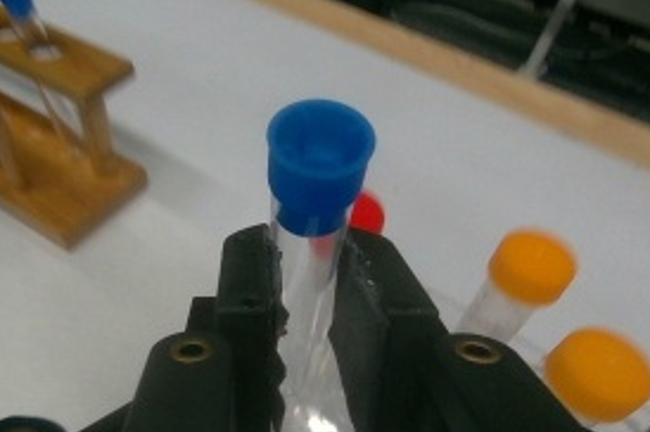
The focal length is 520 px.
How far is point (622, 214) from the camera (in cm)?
33.3
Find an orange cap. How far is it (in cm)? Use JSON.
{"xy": [598, 369], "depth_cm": 12.0}
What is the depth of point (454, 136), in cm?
37.5
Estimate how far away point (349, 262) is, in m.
0.091
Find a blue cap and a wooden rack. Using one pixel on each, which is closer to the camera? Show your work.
Blue cap: at (321, 138), depth ~ 6.8 cm
Wooden rack: at (48, 169), depth ~ 30.6 cm
Comparison: 6.8 < 30.6
Closer to the camera: blue cap
